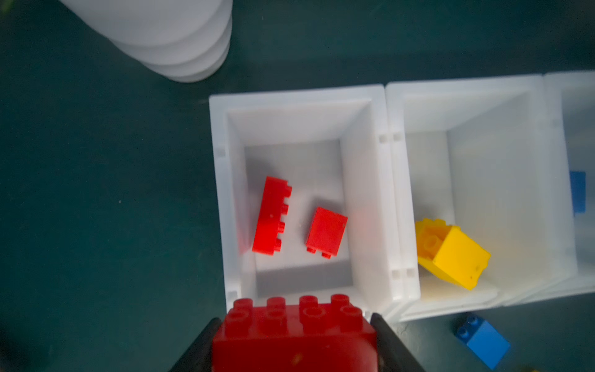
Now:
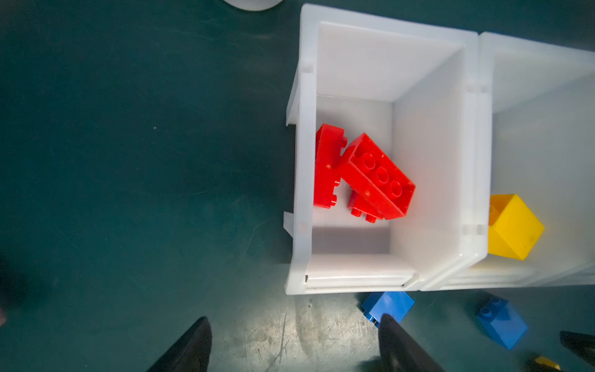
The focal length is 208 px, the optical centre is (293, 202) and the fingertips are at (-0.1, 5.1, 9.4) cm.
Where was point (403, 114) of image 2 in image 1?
[345, 152]
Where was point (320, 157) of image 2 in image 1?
[263, 208]
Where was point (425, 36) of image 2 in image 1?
[330, 99]
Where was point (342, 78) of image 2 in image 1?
[278, 133]
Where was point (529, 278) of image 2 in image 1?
[495, 299]
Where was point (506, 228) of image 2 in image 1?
[448, 261]
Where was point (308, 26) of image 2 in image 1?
[216, 115]
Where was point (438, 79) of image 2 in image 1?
[360, 126]
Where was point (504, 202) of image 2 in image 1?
[444, 233]
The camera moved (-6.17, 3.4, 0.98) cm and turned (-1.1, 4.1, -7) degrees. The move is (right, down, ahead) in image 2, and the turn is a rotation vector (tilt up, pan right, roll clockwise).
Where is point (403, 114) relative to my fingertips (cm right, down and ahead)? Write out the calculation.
Same point in image 1: (345, 152)
Lens distortion: small
Without the rotation = (345, 152) rotated by (1.1, -4.1, 7) degrees = (336, 154)
Shift in x = 336 - 403 = -67 px
Pixels from centre = 336 - 293 = 43 px
Depth = (focal length * move right - pixels from centre * move ahead) / shift = (208 * (-6.17) - 43 * 0.98) / (-67) = (-1283.36 - 42.14) / (-67) = -1325.5 / (-67) = 19.8 cm
Right of the camera ≈ 10.5 cm
Down from the camera ≈ -7.8 cm
Offset = (right, down, depth) - fingertips = (10.5, -7.8, 19.8) - (-0.1, 5.1, 9.4) = (10.6, -12.9, 10.4) cm
Would closing now pinch that exact spot? no
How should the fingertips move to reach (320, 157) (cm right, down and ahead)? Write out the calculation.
Same point in image 1: (263, 208)
Lens distortion: small
Without the rotation = (263, 208) rotated by (1.1, -4.1, 7) degrees = (247, 199)
Shift in x = 247 - 320 = -73 px
Pixels from centre = 247 - 293 = -46 px
Depth = (focal length * move right - pixels from centre * move ahead) / shift = (208 * (-6.17) - (-46) * 0.98) / (-73) = (-1283.36 - (-45.08)) / (-73) = -1238.28 / (-73) = 17.0 cm
Right of the camera ≈ 2.2 cm
Down from the camera ≈ -3.4 cm
Offset = (right, down, depth) - fingertips = (2.2, -3.4, 17.0) - (-0.1, 5.1, 9.4) = (2.3, -8.5, 7.6) cm
Would closing now pinch that exact spot? no
